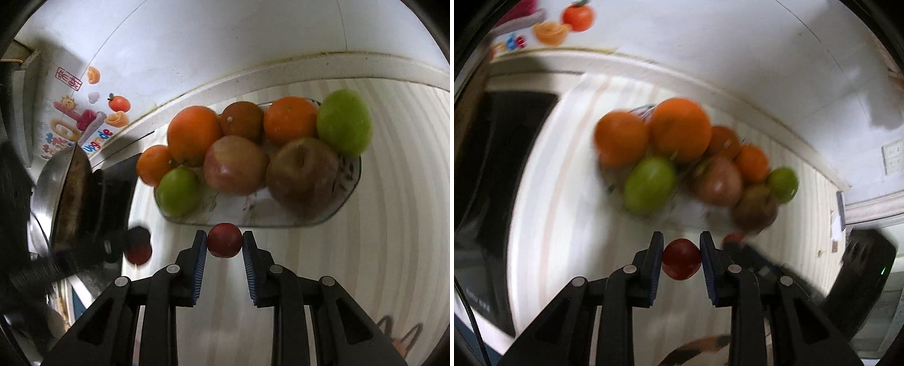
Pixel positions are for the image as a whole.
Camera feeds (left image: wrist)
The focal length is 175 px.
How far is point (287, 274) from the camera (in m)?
0.074
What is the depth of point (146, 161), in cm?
22.2
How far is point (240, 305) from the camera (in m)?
0.166
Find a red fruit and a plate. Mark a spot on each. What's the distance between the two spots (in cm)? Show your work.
Red fruit: pixel (224, 239), depth ≈ 11.9 cm
Plate: pixel (347, 193), depth ≈ 12.8 cm
Gap in the image plane ≈ 11.5 cm
Depth gap = 12.8 − 11.9 = 0.9 cm
Total distance = √(gap in the image plane² + depth gap²) = √(11.5² + 0.9²) = 11.5 cm
